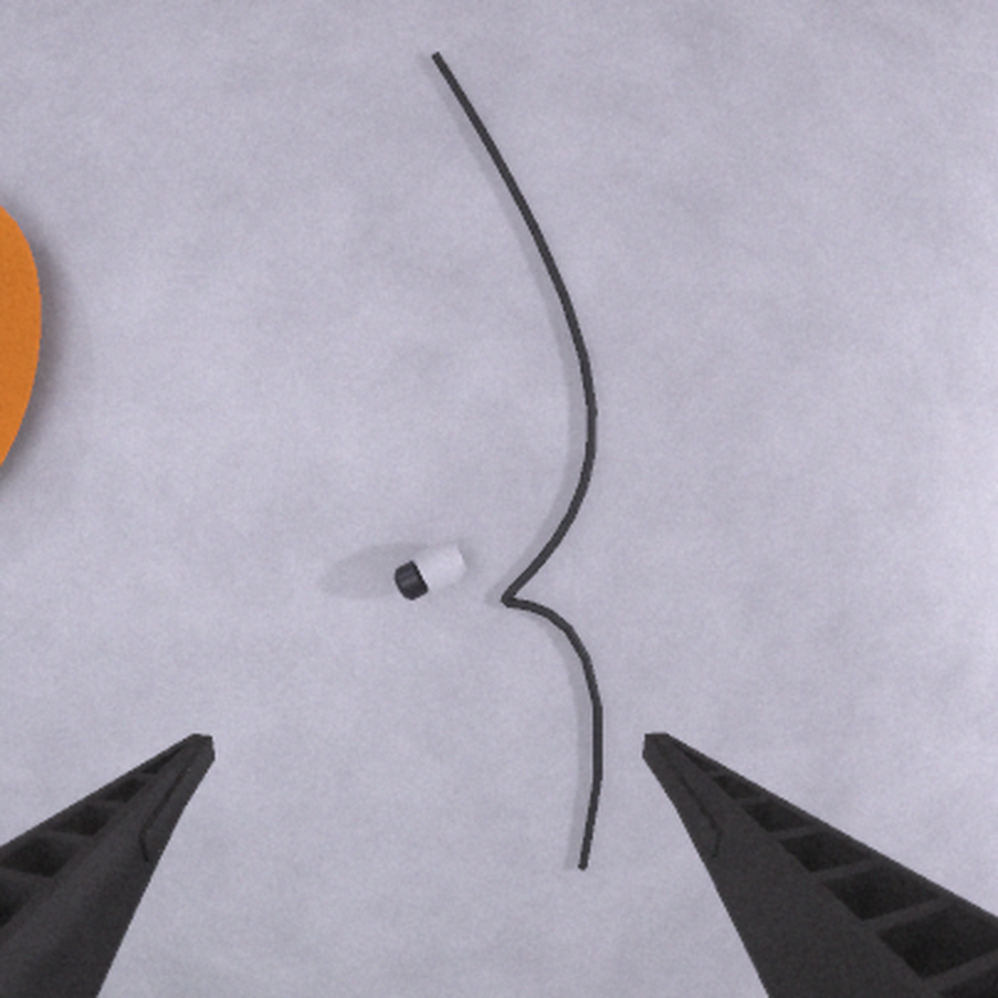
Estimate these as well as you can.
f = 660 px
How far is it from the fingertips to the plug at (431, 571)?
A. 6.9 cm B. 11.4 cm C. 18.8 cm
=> C
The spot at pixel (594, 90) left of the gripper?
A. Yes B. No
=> B
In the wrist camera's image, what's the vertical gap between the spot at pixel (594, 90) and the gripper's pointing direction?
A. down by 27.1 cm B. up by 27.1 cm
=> B
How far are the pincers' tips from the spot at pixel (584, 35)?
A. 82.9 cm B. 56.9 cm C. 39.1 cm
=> C
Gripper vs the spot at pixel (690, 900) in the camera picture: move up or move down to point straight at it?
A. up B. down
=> B
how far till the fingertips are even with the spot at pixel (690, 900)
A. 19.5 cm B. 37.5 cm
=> A
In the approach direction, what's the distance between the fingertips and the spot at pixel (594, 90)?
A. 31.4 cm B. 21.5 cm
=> B
